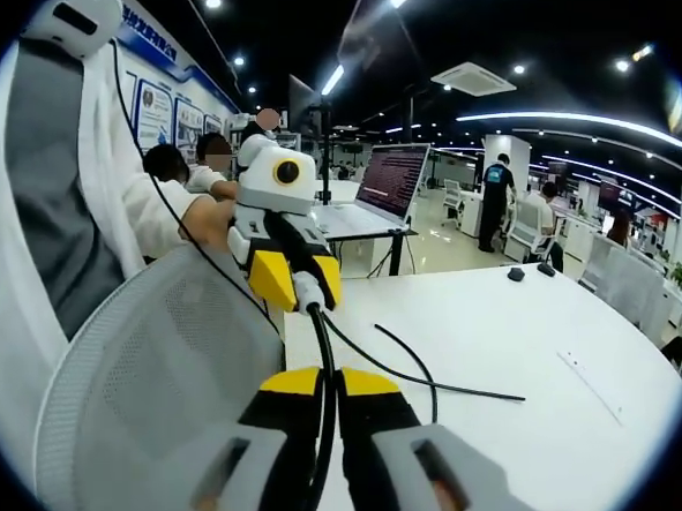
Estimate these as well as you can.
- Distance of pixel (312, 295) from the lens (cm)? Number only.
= 15.2
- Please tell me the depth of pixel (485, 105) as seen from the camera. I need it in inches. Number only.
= 137.3
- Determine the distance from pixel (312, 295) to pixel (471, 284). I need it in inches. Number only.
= 27.0
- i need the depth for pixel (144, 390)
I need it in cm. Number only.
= 13.2
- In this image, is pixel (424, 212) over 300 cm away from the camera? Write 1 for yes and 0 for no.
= 1
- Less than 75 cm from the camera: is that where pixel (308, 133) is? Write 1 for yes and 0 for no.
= 0
